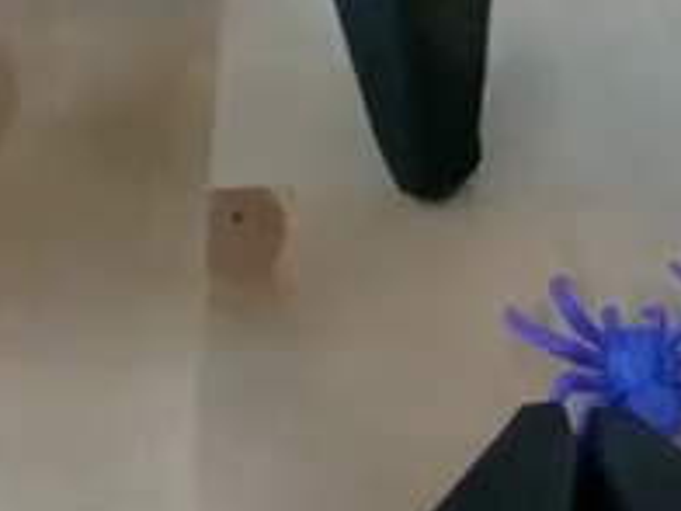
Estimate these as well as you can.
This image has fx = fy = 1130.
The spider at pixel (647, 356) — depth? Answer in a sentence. The distance between the lens and the spider at pixel (647, 356) is 4.6 inches.
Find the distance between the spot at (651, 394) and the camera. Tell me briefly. The depth of the spot at (651, 394) is 4.5 inches.
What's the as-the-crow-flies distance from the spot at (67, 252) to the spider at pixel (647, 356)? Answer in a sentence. Taking depth into account, the spot at (67, 252) and the spider at pixel (647, 356) are 2.6 inches apart.
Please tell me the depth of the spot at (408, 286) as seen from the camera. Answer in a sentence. Measured from the camera, the spot at (408, 286) is 5.0 inches away.
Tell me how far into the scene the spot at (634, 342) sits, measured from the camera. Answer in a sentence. The z-distance from the camera to the spot at (634, 342) is 4.7 inches.
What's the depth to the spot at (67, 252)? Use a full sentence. The camera's distance to the spot at (67, 252) comes out to 5.2 inches.
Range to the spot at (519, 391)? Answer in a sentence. Along the camera's viewing axis, the spot at (519, 391) is 4.6 inches out.
